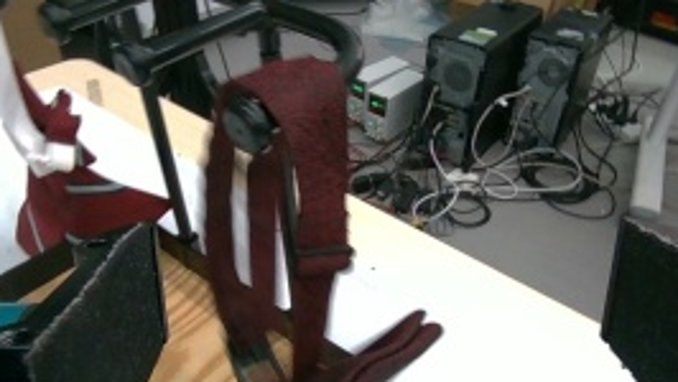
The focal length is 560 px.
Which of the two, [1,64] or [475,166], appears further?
[475,166]

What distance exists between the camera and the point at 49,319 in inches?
2.47

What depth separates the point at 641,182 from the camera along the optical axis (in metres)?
1.448

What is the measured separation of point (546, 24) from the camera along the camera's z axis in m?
1.569

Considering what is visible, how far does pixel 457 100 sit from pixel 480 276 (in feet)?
3.871

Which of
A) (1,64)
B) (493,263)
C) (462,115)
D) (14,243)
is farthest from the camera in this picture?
(462,115)

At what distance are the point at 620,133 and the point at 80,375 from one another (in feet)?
6.270

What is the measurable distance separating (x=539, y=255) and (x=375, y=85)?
70.3 cm

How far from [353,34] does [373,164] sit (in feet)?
4.746

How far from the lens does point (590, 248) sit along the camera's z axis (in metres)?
1.343

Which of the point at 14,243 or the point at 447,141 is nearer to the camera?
the point at 14,243

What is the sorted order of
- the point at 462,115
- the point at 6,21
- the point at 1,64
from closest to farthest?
1. the point at 1,64
2. the point at 462,115
3. the point at 6,21

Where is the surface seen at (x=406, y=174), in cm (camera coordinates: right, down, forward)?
(18.4, -4.3, 153.3)

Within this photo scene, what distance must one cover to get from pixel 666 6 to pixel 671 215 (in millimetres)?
1280

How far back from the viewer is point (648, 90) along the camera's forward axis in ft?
6.629

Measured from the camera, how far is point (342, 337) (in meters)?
0.307

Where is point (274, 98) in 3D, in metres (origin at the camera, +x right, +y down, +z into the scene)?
(-0.015, -0.021, 0.129)

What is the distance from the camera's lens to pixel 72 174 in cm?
28.2

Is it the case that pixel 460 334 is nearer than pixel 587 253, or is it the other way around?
pixel 460 334

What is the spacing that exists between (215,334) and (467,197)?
4.147 ft

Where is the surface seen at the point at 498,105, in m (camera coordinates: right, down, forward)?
(0.436, -0.232, 1.549)

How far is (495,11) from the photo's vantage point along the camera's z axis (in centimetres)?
160.1

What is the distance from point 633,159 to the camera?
1657mm
